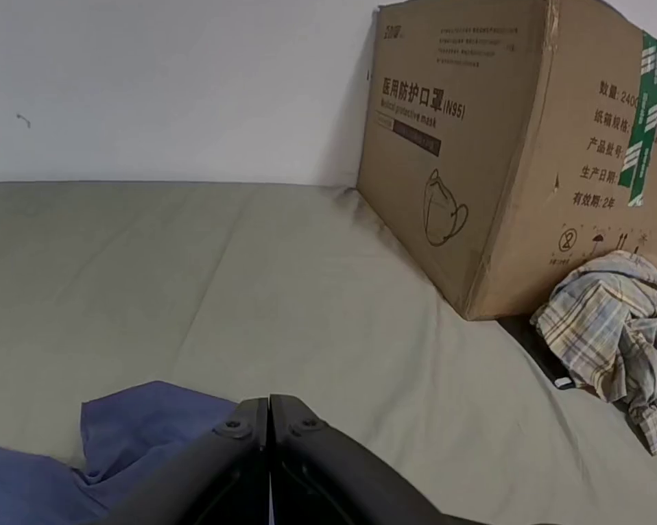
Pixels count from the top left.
Estimate the distance between the camera and pixel x=254, y=384. [inches] A rough figure will do.

16 inches

Looking at this photo, what's the depth of pixel x=327, y=128? [inches] A rough figure will do.

39 inches

In this picture, how far from the camera is pixel x=151, y=170? [inches] A rough figure will do.

37 inches

what depth is pixel x=479, y=134 at
[inches] A rough figure will do.

21 inches

Estimate depth: pixel x=225, y=21. [inches] A rough figure will do.

31 inches

Looking at this photo, what's the depth of pixel x=304, y=12? [inches] A rough figure will do.

33 inches

